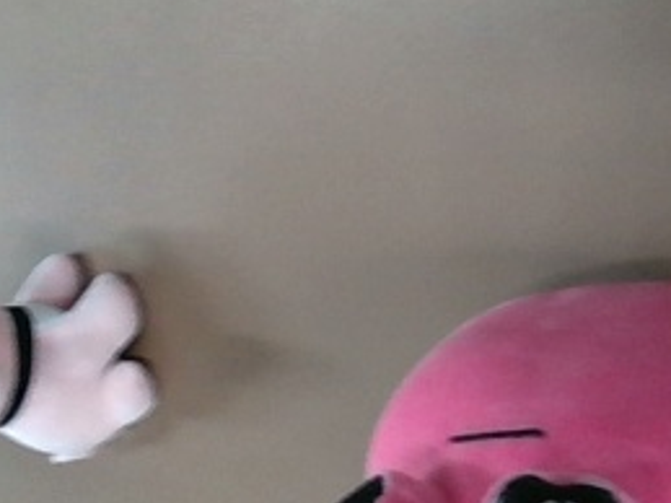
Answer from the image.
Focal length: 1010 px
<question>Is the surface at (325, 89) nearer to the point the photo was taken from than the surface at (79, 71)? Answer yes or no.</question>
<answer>yes</answer>
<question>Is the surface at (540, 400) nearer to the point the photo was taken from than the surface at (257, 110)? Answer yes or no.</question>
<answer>yes</answer>
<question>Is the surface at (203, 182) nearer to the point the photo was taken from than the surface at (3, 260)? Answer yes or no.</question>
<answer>yes</answer>
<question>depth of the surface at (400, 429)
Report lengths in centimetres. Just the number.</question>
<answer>31.3</answer>
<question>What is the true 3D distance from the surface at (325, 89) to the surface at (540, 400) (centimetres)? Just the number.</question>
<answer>23.1</answer>
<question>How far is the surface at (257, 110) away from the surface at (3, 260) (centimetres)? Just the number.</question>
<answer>30.4</answer>
